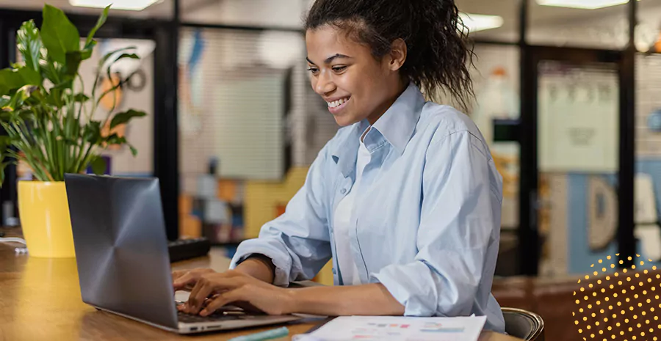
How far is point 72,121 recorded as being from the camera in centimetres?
212

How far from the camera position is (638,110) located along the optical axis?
237 inches

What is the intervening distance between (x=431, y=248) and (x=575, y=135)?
194 inches

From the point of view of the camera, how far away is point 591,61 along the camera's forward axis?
5.89m

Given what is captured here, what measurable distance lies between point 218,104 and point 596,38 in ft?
9.87

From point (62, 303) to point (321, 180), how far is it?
60 centimetres

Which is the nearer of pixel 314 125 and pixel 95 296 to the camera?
pixel 95 296

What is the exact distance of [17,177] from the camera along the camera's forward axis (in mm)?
4535

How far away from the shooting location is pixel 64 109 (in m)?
3.94

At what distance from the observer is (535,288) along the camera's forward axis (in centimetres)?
262

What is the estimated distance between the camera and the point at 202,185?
194 inches

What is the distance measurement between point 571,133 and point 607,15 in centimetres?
96

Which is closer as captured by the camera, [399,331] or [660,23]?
[399,331]

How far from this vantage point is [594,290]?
258cm

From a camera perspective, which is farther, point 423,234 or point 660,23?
point 660,23

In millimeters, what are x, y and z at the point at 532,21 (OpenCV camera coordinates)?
(1501, -1110, 5676)

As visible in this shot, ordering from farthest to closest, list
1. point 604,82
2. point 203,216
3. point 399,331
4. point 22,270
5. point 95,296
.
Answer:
point 604,82 > point 203,216 > point 22,270 > point 95,296 > point 399,331

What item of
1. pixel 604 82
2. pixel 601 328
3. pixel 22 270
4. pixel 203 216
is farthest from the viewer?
pixel 604 82

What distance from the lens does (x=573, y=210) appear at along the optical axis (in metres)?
5.86

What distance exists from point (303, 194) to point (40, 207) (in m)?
0.80

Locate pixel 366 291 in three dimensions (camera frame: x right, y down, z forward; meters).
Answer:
(0.06, 0.19, 1.21)

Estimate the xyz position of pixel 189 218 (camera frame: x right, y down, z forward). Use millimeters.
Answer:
(-912, 314, 4945)

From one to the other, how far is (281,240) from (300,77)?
138 inches
